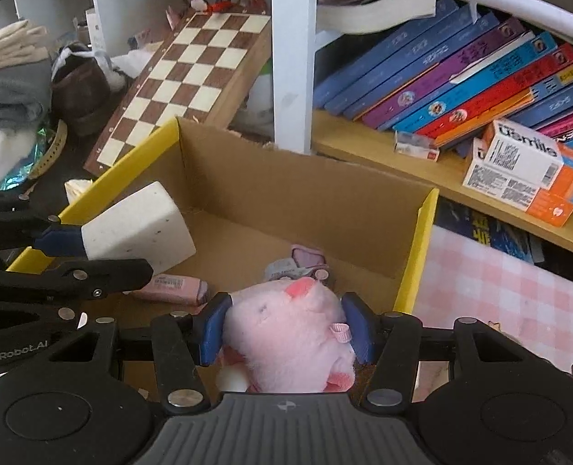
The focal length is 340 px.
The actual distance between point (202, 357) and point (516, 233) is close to 52 cm.
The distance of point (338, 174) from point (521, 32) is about 26 cm.
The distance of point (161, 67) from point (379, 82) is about 28 cm.
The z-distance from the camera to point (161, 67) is 38 cm.
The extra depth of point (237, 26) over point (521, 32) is 13 cm.
